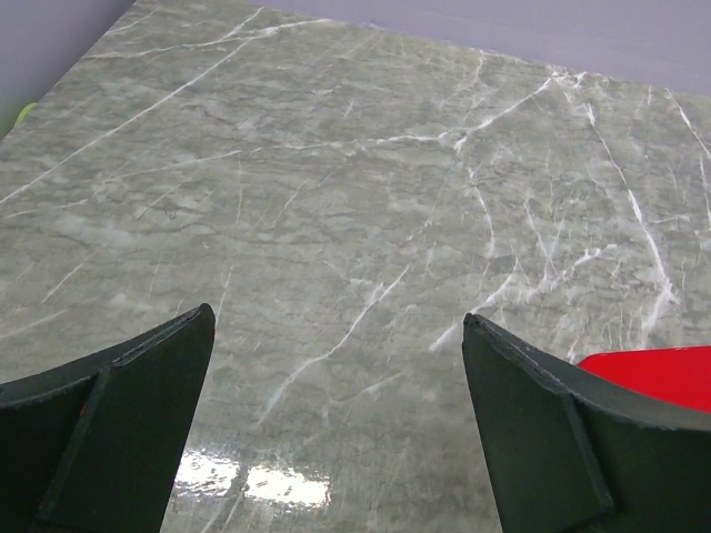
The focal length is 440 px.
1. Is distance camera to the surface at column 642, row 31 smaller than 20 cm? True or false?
false
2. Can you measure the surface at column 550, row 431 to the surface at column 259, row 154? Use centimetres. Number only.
28.3
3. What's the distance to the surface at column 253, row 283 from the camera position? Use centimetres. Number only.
25.9
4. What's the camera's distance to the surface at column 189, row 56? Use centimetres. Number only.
37.7
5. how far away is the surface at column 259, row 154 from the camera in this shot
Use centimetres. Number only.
31.8
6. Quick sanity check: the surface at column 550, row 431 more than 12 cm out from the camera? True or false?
false
